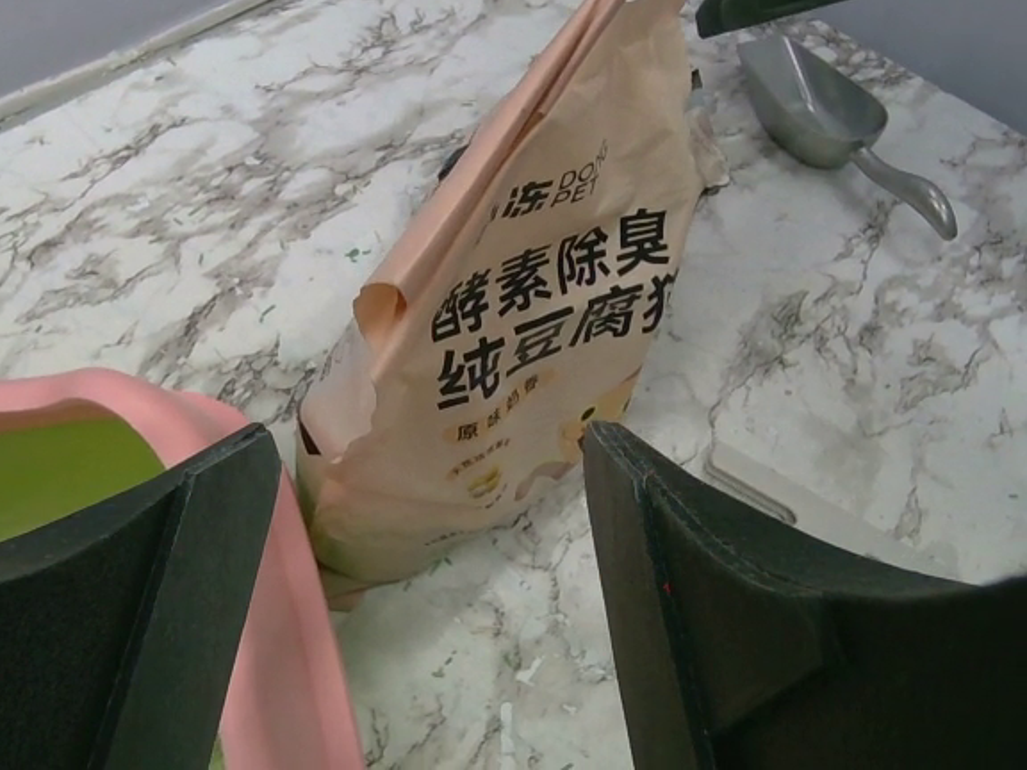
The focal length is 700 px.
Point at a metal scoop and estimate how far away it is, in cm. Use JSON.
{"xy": [813, 102], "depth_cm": 58.8}
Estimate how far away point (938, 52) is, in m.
0.63
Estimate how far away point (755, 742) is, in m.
0.07
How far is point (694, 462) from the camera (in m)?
0.42
